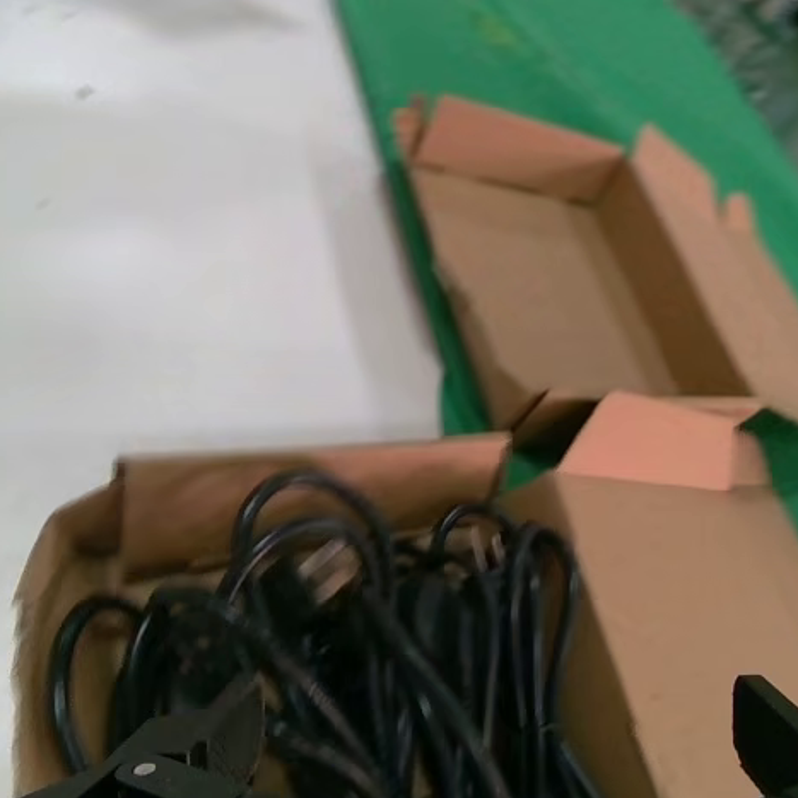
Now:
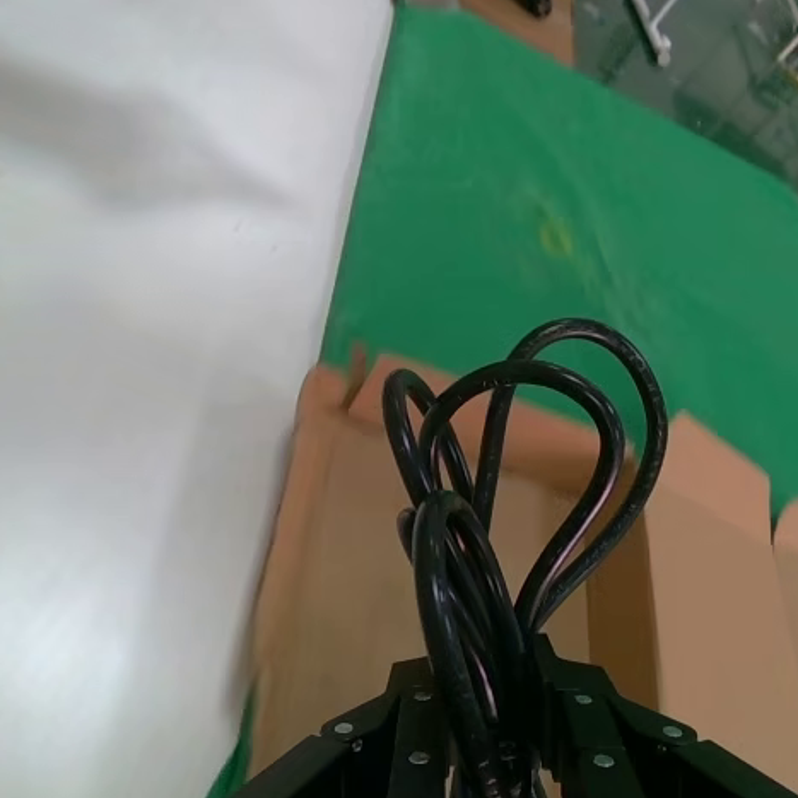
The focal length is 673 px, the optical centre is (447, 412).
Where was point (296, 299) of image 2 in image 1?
[334, 91]
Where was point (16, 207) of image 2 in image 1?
[97, 40]
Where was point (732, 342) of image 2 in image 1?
[647, 97]
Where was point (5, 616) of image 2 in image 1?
[255, 307]
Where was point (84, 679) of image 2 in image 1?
[326, 338]
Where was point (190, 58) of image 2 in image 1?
out of view
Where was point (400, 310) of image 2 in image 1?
[412, 90]
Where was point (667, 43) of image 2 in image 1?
out of view
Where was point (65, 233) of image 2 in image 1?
[145, 56]
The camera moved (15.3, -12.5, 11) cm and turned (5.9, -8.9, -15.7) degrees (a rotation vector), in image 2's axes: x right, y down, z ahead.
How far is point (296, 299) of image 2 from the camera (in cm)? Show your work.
Same point in image 1: (334, 91)
Lens distortion: small
Without the rotation = (334, 91) rotated by (-5.9, 8.9, 15.7) degrees = (518, 169)
Disparity in x = 518 - 296 = 222 px
Pixels from centre = 518 - 447 = 71 px
Depth = (focal length * move right - pixels from centre * move ahead) / disparity = (673 * 15.3 - 71 * 11) / 222 = (10296.9 - 781) / 222 = 9515.9 / 222 = 42.9 cm
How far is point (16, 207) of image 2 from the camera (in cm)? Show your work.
Same point in image 1: (97, 40)
Lens distortion: small
Without the rotation = (97, 40) rotated by (-5.9, 8.9, 15.7) degrees = (324, 84)
Disparity in x = 324 - 16 = 308 px
Pixels from centre = 324 - 447 = -123 px
Depth = (focal length * move right - pixels from centre * move ahead) / disparity = (673 * 15.3 - (-123) * 11) / 308 = (10296.9 - (-1353)) / 308 = 11649.9 / 308 = 37.8 cm
